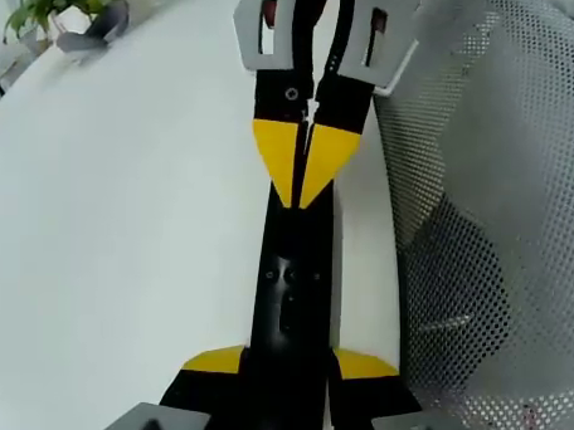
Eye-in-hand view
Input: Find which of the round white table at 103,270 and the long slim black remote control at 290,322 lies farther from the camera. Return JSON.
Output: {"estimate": "round white table"}
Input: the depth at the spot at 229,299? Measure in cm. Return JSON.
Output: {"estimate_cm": 14.2}
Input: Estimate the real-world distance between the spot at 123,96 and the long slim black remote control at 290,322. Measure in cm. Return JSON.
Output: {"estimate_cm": 30.3}
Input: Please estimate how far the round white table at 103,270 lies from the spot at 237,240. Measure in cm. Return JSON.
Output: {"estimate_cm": 10.1}
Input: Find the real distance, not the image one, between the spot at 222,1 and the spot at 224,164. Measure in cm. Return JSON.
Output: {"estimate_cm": 46.1}
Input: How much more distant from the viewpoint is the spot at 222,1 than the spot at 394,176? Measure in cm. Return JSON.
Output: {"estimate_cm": 20.1}
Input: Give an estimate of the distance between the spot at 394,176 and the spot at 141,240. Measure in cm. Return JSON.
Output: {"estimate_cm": 19.5}
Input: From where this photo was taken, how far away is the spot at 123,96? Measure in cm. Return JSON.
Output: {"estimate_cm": 25.0}
